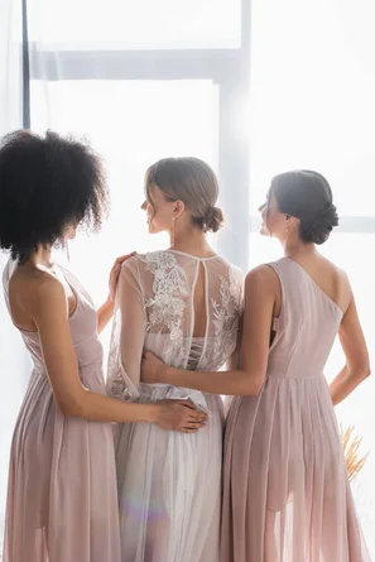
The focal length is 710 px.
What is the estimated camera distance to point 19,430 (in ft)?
6.46

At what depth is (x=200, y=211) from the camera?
1976mm

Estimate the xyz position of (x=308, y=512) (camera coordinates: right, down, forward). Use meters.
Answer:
(0.36, 0.68, 2.05)

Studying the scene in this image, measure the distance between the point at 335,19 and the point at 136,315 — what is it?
5.91 feet

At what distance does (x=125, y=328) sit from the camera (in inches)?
76.7

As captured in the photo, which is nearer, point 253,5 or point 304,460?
point 304,460

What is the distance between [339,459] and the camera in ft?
6.76

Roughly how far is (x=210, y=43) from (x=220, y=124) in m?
0.35

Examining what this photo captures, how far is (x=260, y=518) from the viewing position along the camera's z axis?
200cm

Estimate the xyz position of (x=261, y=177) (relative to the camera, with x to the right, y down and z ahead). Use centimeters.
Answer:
(33, -46, 315)

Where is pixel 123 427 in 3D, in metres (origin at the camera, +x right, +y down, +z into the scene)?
(-0.19, 0.43, 2.05)

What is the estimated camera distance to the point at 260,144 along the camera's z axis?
313 centimetres

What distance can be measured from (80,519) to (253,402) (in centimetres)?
58

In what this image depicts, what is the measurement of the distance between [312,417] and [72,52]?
6.49 ft

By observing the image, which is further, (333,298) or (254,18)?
(254,18)

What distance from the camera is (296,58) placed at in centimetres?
306

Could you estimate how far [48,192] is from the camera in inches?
70.7

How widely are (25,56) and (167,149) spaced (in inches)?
29.2

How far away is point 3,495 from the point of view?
3303 mm

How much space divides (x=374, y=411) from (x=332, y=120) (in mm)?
1319

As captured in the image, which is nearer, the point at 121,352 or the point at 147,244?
the point at 121,352
